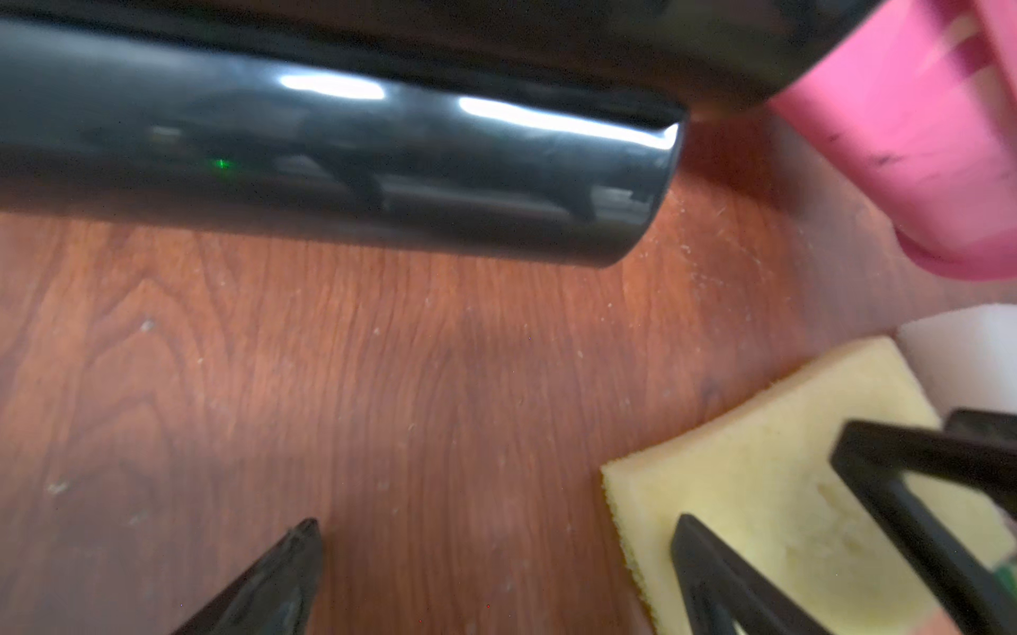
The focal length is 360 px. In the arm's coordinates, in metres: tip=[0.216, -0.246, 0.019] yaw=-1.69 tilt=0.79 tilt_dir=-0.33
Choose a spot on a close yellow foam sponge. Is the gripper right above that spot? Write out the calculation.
Close yellow foam sponge: at (747, 472)
Going straight down, the gripper lands at: (493, 521)
Gap right in the image ~ 0.072 m
Gap up in the image ~ 0.013 m
Image right, in the arm's axes = (cos(yaw), sin(yaw)) = (cos(-1.69), sin(-1.69)) = (-0.119, -0.993)
Image up, in the arm's axes = (-sin(yaw), cos(yaw)) = (0.993, -0.119)
Move = gap right * image right + gap up * image up = 0.072 * (-0.119, -0.993) + 0.013 * (0.993, -0.119) = (0.004, -0.073) m
Goal = tip + move = (0.216, -0.246) + (0.004, -0.073) = (0.220, -0.319) m
Distance to move = sqrt(0.004**2 + (-0.073)**2) = 0.073 m
Lined up (within 0.02 m)? 0.073 >= 0.02, so no
